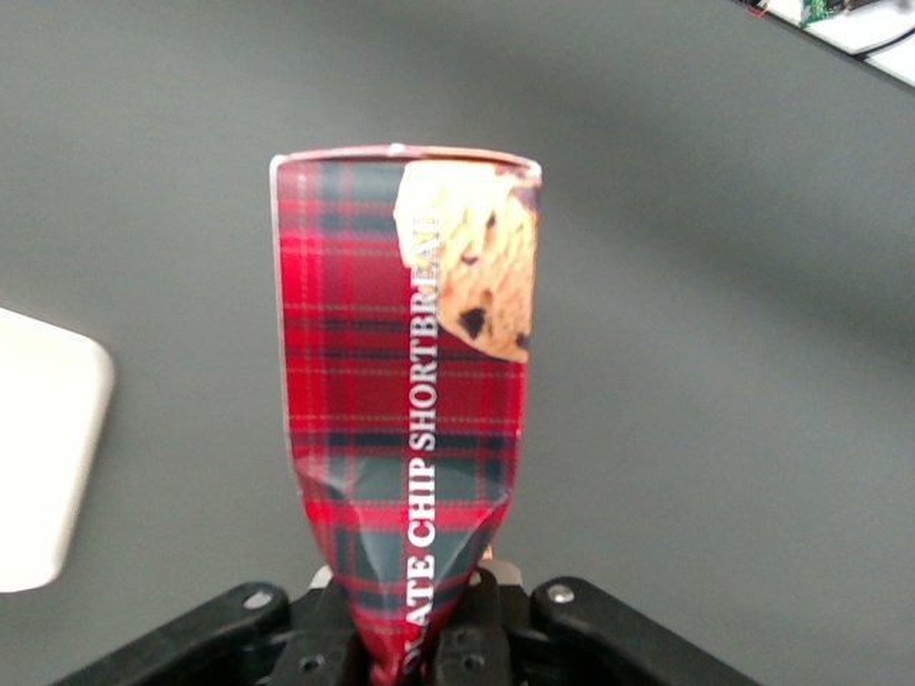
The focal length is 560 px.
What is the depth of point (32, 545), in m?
0.486
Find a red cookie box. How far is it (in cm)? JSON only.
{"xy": [408, 388], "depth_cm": 9.2}
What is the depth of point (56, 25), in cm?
41.8
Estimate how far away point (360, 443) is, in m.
0.093
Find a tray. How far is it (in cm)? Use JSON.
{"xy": [43, 458], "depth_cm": 47.2}
